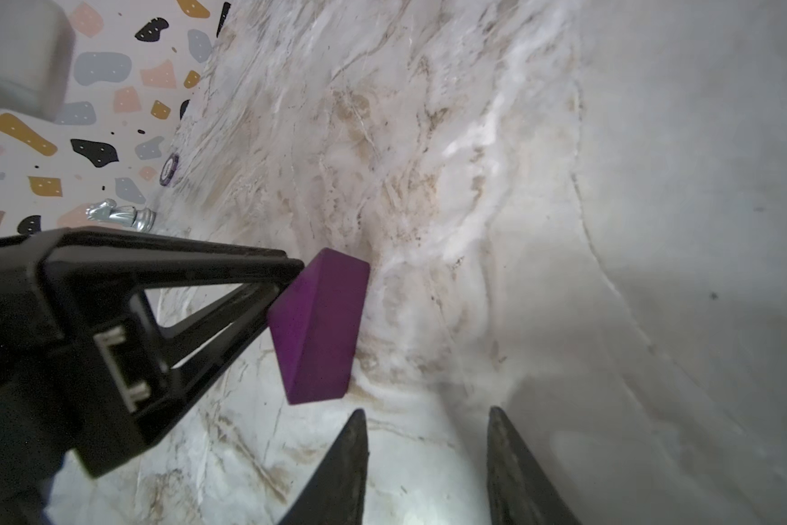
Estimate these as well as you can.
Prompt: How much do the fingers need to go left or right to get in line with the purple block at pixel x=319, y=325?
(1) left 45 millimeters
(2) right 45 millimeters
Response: 1

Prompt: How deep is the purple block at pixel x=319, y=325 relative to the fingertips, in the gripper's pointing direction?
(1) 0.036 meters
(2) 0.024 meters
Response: 1

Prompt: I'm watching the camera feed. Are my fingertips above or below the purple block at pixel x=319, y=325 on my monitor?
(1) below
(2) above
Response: 1

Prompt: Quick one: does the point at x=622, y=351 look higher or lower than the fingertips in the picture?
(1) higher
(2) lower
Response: 1

